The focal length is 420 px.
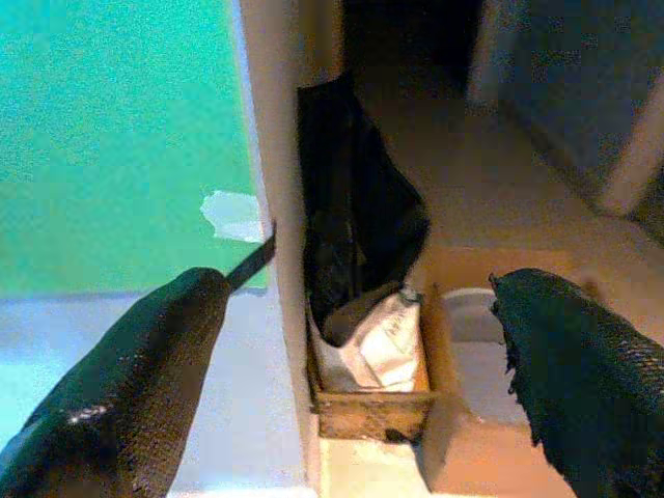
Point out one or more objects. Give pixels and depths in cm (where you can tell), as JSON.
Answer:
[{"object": "cardboard box", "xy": [498, 343]}, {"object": "black bag", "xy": [353, 208]}, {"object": "wooden crate", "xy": [368, 410], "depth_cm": 74.8}]

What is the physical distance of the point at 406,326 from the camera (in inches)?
29.00

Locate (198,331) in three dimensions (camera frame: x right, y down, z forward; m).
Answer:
(-0.025, 0.016, 0.079)

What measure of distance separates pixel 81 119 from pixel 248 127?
10.6 centimetres

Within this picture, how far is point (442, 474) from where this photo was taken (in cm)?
69.7

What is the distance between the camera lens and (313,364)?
2.330 ft

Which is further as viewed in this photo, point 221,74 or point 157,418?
point 221,74

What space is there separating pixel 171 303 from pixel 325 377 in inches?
26.59

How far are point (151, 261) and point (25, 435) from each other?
12.32 inches

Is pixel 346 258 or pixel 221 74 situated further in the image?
pixel 346 258

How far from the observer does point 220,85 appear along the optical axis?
25.6 centimetres

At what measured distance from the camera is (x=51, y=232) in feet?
1.069

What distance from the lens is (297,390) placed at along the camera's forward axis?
1.746 feet

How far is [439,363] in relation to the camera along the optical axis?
0.717 m

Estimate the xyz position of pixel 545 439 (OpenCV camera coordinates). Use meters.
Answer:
(0.042, 0.038, 0.082)

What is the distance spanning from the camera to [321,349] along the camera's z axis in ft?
2.208

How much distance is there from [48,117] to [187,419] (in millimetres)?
269

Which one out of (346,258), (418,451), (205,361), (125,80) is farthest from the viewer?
(418,451)
